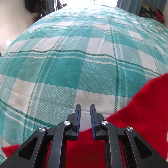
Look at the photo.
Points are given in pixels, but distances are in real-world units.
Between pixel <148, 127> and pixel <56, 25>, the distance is 49 centimeters.
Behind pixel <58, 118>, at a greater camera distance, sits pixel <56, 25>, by 17 centimeters.
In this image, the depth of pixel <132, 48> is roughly 22 centimeters.
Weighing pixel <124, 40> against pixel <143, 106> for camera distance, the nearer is pixel <143, 106>.
